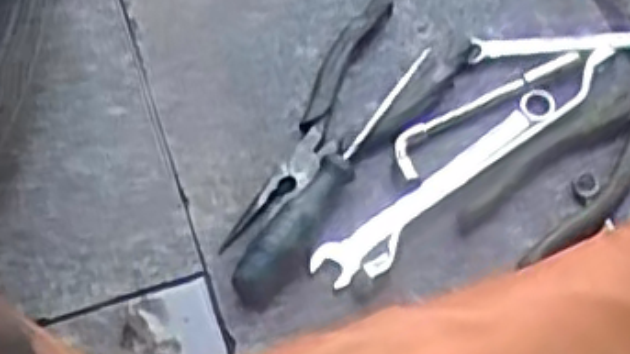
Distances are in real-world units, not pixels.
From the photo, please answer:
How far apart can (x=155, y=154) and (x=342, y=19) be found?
5.94 inches

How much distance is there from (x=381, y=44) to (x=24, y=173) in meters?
0.236

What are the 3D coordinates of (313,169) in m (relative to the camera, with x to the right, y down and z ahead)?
(-0.001, -0.004, 0.624)

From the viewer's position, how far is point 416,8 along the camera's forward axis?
0.686 m

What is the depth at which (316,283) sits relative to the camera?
604 millimetres

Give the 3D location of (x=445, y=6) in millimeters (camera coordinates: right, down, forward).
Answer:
(86, -113, 689)

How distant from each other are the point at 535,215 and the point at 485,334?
272 mm

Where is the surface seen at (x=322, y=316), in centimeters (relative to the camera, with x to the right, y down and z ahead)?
(0.4, 8.1, 60.8)

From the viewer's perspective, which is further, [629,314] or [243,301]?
[243,301]

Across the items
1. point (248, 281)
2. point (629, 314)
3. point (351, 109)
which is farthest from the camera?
point (351, 109)

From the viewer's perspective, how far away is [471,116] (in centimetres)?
64.3

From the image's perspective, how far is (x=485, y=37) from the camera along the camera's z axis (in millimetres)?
667

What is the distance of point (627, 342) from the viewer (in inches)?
14.86

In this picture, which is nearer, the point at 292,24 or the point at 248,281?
the point at 248,281

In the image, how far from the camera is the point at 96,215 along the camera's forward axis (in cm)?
63.1

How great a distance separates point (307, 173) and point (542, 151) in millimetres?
141

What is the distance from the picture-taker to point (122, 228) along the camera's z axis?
2.053 ft

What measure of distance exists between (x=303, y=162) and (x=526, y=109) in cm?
14.1

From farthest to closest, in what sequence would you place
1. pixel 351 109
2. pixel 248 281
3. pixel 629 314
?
pixel 351 109
pixel 248 281
pixel 629 314

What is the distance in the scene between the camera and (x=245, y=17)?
2.279 ft

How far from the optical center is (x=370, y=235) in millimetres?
615

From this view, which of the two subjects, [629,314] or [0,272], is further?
[0,272]

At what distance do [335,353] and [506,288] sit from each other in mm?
80
